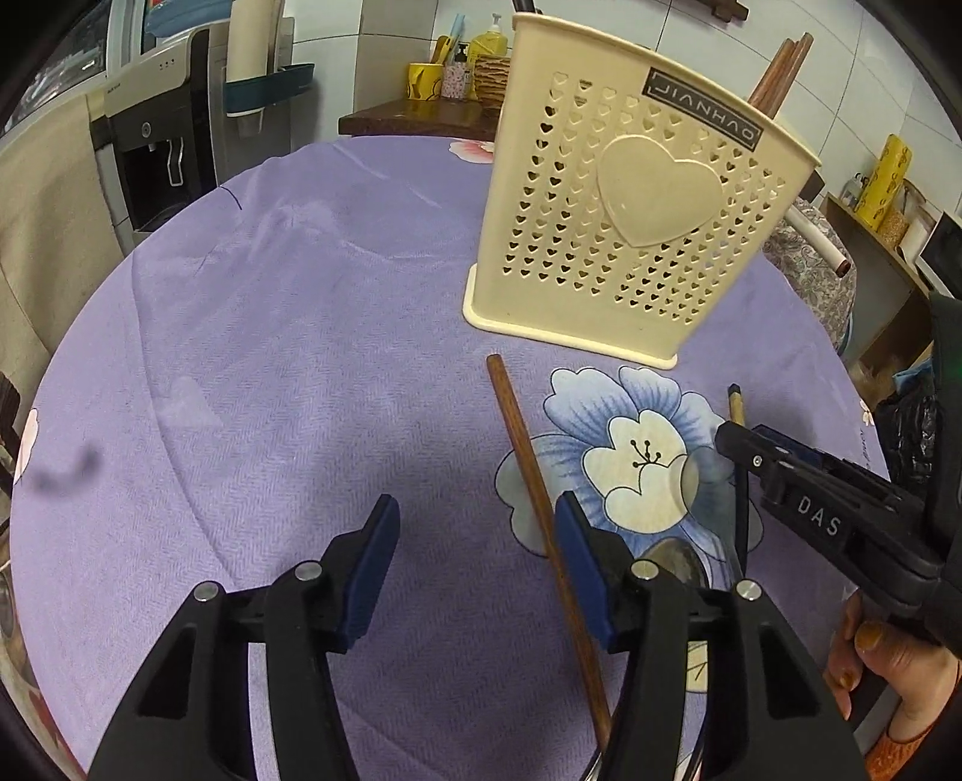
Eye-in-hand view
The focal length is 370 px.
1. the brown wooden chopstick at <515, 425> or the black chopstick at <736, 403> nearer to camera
the brown wooden chopstick
